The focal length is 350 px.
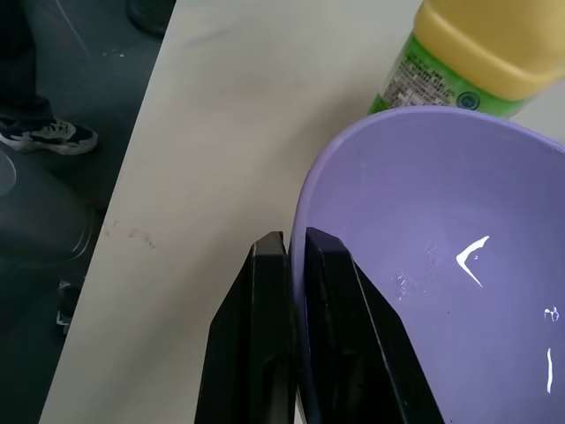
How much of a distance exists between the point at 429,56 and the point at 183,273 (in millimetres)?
167

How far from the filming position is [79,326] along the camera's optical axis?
17.7 cm

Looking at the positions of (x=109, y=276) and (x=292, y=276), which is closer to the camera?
(x=292, y=276)

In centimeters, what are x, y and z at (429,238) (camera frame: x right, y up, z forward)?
(6.2, -1.1, 14.2)

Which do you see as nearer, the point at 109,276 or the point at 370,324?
the point at 370,324

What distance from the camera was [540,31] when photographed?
0.123 metres

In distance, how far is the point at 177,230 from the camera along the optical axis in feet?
0.702

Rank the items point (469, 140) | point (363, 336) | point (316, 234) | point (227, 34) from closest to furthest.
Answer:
point (363, 336) < point (316, 234) < point (469, 140) < point (227, 34)

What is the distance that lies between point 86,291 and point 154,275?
0.117ft

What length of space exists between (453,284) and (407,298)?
0.071 ft

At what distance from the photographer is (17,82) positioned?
33.07 inches

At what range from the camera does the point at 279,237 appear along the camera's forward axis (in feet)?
0.270

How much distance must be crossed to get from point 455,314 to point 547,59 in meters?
0.102

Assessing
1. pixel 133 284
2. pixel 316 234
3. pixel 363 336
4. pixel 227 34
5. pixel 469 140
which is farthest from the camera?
pixel 227 34

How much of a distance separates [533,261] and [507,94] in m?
0.069

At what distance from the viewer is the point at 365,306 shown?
2.59 inches

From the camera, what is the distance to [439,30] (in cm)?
14.3

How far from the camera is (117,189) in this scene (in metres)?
0.222

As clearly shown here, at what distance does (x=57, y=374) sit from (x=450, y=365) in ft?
0.574

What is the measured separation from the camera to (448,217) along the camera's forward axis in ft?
0.465

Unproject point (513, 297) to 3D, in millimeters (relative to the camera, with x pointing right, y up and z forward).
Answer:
(96, -35, 140)

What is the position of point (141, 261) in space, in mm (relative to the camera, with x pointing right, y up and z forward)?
(-78, -28, 200)
